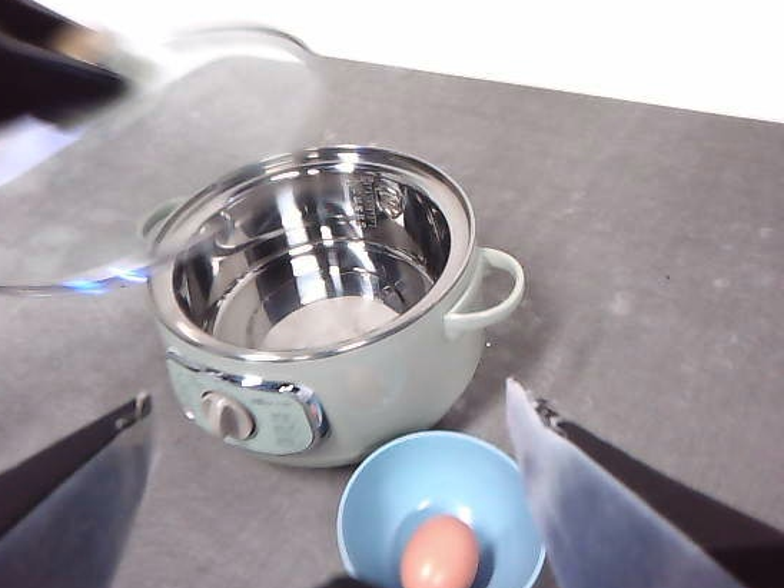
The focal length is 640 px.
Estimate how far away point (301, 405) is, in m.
0.39
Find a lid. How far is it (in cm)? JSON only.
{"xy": [133, 160], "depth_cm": 84.6}
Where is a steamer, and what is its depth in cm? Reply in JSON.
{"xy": [326, 305], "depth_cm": 56.6}
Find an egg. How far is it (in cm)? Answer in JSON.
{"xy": [439, 562], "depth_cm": 37.6}
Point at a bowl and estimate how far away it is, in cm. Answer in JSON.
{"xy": [401, 482], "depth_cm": 42.0}
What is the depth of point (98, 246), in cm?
71.9
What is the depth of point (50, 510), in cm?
8.9
